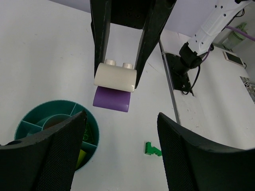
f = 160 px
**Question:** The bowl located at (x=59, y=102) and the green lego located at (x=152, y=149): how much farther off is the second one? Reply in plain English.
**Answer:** The green lego located at (x=152, y=149) sits 10.6 centimeters further back.

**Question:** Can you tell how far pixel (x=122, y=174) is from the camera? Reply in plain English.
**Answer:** The camera is 38.5 centimeters from pixel (x=122, y=174).

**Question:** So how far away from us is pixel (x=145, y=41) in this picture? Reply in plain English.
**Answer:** 13.2 centimeters, roughly.

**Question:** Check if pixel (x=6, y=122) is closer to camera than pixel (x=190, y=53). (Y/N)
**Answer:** Y.

